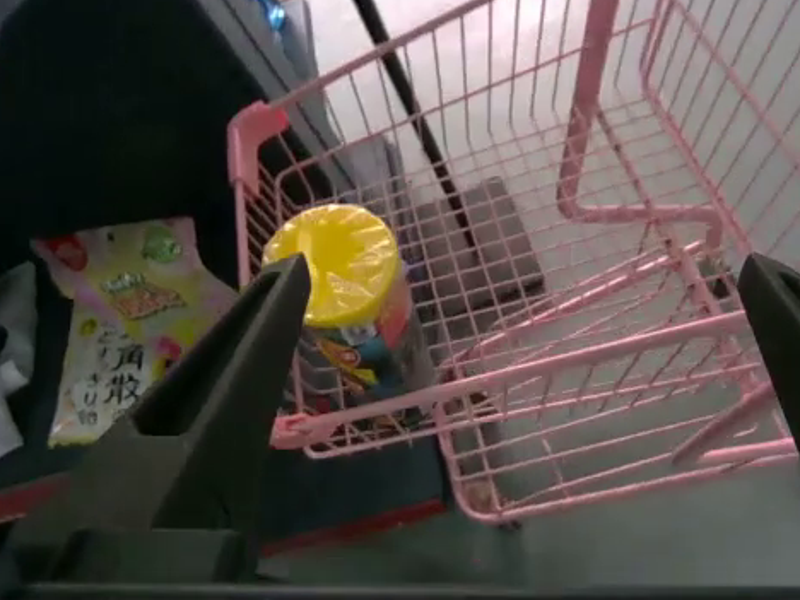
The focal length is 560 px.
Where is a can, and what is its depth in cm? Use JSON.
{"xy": [364, 329], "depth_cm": 29.3}
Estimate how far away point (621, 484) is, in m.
0.970
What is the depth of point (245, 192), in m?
0.467
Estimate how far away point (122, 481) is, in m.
0.072
